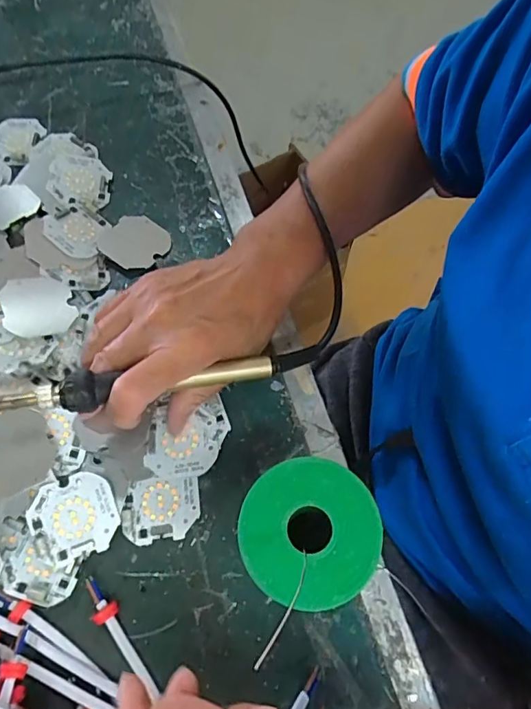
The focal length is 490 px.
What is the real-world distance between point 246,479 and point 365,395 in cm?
19.2

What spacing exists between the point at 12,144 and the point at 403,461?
416 mm

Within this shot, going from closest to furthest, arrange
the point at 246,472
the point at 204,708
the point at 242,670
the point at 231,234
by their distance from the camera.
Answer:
the point at 204,708, the point at 242,670, the point at 246,472, the point at 231,234

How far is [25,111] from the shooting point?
43.1 centimetres

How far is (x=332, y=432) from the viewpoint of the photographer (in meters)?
0.322

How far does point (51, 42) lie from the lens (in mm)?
469

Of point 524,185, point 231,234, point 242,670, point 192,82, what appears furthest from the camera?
point 192,82

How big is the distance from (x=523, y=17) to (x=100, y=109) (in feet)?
1.125

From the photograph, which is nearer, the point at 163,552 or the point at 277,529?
the point at 277,529

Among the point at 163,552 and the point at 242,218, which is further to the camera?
the point at 242,218

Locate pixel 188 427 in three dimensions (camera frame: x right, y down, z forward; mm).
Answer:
(-49, 46, 314)

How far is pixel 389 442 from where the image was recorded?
0.400 m

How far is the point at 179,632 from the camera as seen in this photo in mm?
281

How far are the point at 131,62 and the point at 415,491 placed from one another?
1.468 feet

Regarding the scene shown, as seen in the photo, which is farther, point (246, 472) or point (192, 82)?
point (192, 82)

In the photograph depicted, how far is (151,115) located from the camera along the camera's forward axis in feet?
1.426

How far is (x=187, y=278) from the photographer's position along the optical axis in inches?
11.09

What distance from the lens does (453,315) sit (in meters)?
0.283

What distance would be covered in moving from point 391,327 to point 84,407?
0.335 meters

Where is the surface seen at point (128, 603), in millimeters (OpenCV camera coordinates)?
(-79, 144, 287)

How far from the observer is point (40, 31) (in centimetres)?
47.2

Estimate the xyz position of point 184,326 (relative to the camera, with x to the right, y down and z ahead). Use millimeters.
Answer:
(-43, -15, 259)

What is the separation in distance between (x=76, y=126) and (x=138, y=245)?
0.140m
